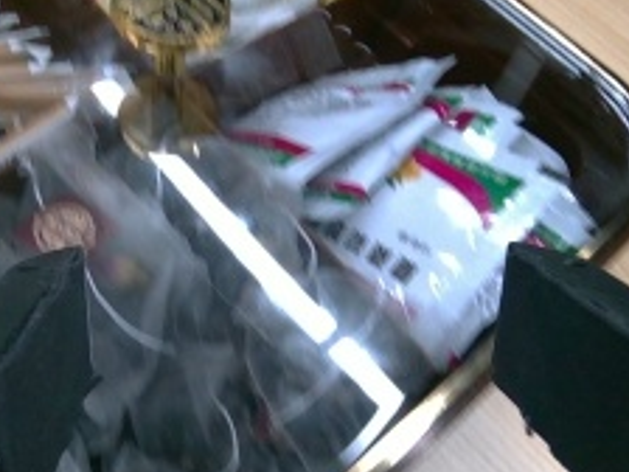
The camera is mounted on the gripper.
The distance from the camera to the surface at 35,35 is 20 cm.
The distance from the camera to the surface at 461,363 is 16 cm.
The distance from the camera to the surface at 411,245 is 19 cm.
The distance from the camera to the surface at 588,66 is 23 cm.
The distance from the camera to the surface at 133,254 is 15 cm.
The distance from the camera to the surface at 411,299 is 19 cm.
